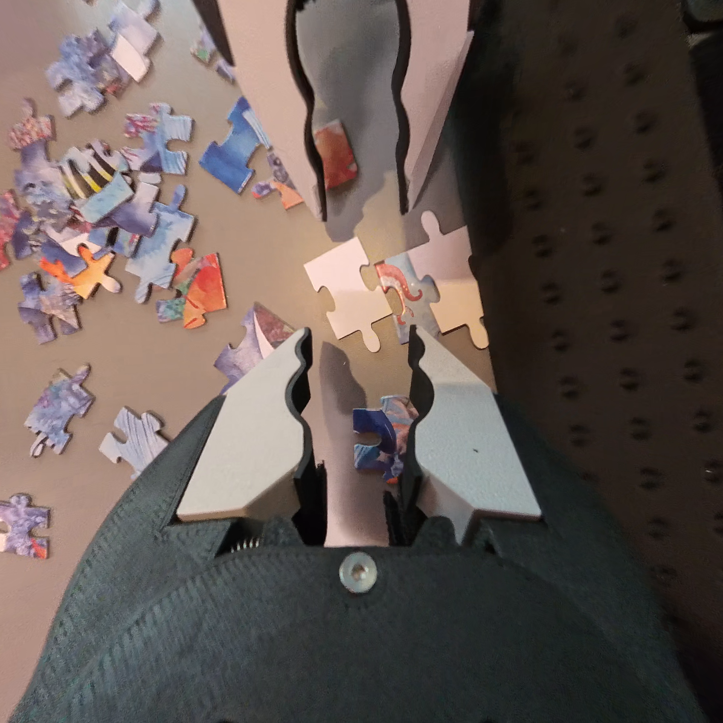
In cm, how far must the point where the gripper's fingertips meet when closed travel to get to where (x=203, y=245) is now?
11.5

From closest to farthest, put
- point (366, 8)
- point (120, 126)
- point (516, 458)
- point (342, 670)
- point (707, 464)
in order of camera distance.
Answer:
1. point (342, 670)
2. point (516, 458)
3. point (707, 464)
4. point (366, 8)
5. point (120, 126)

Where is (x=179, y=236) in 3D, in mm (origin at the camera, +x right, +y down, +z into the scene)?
(-111, -76, 184)

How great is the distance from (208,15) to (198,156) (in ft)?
0.35

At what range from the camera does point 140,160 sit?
18.9cm

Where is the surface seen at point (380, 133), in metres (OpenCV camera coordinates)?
(0.010, -0.125, 0.166)

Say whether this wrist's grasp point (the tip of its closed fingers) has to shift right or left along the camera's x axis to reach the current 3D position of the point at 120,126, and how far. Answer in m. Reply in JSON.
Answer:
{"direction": "left", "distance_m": 0.153}

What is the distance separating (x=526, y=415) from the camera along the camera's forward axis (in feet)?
0.47

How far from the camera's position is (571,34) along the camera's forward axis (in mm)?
133

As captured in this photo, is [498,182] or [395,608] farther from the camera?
[498,182]

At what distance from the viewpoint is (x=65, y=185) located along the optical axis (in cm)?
19.3

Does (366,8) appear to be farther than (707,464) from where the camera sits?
Yes

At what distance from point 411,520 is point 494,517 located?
0.11m

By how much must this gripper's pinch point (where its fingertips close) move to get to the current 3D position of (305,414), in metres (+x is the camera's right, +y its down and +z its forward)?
(-0.033, 0.046, 0.024)

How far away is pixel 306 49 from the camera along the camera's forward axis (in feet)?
0.56

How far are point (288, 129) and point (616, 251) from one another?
145 mm

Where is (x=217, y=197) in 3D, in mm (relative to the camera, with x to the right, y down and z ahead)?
(-86, -99, 182)

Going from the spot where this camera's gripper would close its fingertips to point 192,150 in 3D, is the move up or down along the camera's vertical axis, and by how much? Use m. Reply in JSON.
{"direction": "up", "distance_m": 0.112}

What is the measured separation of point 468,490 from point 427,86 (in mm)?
130

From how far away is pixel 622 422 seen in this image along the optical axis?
0.13 m

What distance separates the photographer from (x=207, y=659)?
41mm

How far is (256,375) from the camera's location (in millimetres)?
101

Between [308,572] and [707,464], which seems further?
[707,464]

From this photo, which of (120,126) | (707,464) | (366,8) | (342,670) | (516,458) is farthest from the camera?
(120,126)

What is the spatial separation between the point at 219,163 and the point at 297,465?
193 mm

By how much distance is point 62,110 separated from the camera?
7.75 inches

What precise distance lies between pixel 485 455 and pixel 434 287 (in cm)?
10.9
